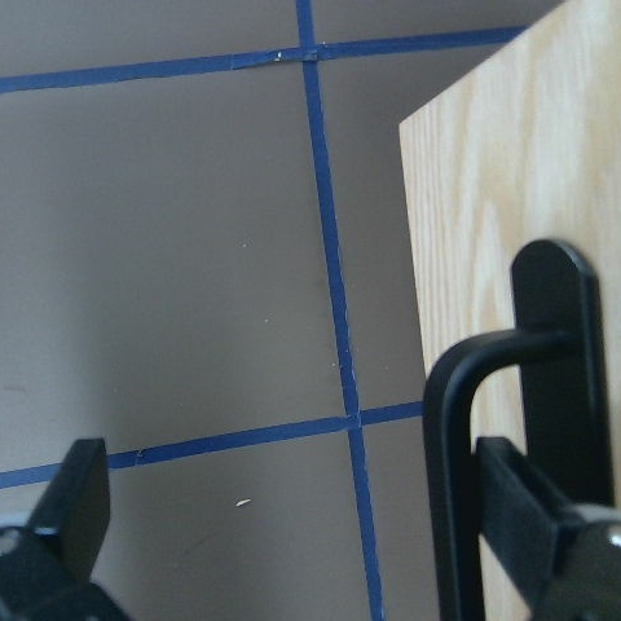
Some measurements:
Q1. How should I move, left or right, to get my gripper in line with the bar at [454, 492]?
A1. Right, I think.

